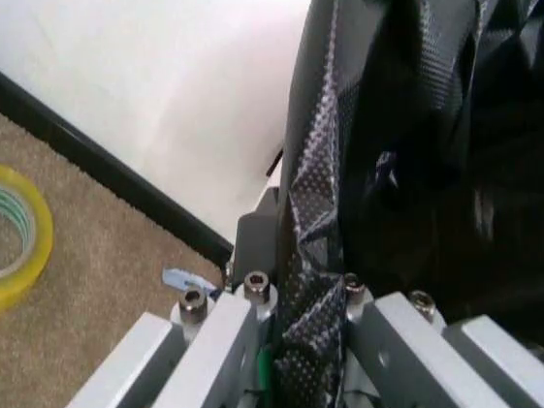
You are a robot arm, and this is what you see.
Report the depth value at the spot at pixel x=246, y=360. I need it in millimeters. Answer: About 81 mm
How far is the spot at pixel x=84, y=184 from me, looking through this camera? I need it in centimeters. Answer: About 44.0 cm
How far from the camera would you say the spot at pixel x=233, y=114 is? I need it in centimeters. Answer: About 38.3 cm
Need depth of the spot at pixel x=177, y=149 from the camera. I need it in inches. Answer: About 16.5 in
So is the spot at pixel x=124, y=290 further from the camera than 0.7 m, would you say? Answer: No
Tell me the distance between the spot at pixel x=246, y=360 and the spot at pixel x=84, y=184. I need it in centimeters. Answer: About 44.8 cm
